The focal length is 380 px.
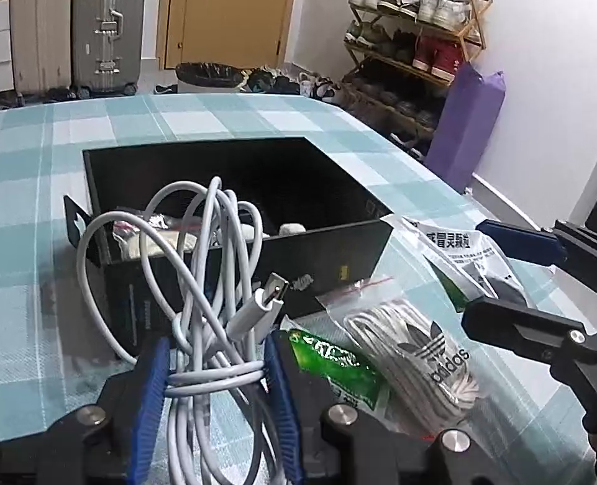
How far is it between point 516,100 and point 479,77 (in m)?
0.256

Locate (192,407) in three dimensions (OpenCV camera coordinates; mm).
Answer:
(-32, 52, 109)

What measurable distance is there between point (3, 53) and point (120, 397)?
1.930m

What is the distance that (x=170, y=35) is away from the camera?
2.039 m

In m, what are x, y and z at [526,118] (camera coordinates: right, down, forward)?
(0.954, -0.484, 1.296)

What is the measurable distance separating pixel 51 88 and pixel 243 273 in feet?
6.265

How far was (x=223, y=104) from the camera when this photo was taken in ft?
1.826

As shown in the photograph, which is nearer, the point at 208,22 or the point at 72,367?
the point at 72,367

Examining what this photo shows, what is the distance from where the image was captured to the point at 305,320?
0.816 feet

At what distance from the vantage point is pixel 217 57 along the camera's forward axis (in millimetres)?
2311

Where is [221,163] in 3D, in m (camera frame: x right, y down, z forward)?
(-0.057, -0.060, 0.281)

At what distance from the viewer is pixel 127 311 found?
0.166 metres

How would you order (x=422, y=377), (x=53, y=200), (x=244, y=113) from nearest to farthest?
(x=422, y=377) → (x=53, y=200) → (x=244, y=113)

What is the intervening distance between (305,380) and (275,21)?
2.746m

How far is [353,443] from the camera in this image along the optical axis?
0.072 meters

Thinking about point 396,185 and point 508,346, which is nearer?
point 508,346

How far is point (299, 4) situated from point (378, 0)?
1.089 metres

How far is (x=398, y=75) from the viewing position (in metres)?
1.693

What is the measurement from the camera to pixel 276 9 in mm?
2286

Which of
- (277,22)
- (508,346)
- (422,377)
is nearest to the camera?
(508,346)

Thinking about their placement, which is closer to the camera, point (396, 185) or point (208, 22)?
point (396, 185)

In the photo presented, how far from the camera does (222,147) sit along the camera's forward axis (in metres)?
0.273

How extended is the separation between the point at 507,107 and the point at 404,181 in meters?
1.264
